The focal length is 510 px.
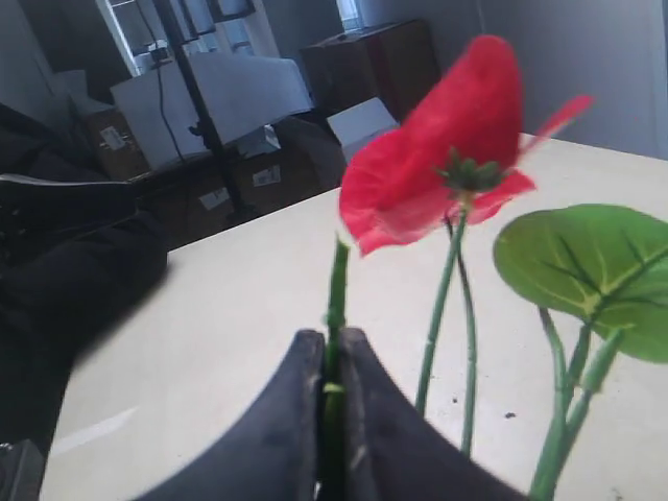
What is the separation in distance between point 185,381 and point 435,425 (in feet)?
0.786

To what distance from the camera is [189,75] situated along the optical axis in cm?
150.7

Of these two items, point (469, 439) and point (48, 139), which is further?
point (48, 139)

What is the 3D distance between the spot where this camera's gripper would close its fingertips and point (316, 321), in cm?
37.8

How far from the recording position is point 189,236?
189.8cm

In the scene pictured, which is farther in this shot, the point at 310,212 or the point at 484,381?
the point at 310,212

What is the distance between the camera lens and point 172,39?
1471mm

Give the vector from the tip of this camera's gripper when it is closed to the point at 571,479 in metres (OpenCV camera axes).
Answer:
(0.128, 0.102, 0.157)

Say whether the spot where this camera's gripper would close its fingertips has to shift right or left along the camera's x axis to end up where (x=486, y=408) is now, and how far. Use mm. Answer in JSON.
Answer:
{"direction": "right", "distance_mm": 101}

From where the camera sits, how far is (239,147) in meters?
2.112

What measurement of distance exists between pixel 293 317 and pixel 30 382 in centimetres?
26.1

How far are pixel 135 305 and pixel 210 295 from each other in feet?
0.372

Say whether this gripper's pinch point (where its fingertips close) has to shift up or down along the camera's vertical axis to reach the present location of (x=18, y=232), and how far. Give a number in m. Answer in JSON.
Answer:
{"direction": "up", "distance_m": 0.030}

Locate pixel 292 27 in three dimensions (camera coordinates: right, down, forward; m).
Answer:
(-0.221, -1.118, 2.860)

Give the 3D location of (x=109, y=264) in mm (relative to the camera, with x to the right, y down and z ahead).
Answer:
(-265, 42, 614)

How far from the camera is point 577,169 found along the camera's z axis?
25.33 inches

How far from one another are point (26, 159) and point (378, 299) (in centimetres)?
55.1

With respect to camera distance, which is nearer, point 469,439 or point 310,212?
point 469,439

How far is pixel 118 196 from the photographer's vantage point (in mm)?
327

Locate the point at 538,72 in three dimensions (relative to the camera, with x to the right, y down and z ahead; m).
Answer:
(0.536, -0.410, 1.353)

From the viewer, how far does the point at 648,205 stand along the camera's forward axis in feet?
1.690

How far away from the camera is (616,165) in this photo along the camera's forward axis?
620 millimetres

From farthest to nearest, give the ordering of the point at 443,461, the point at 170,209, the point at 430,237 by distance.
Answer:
the point at 170,209 > the point at 430,237 > the point at 443,461

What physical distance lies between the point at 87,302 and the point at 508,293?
0.446 meters

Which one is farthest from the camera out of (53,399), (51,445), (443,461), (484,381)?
(53,399)

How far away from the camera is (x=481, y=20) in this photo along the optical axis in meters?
1.550

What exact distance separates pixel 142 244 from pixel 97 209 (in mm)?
361
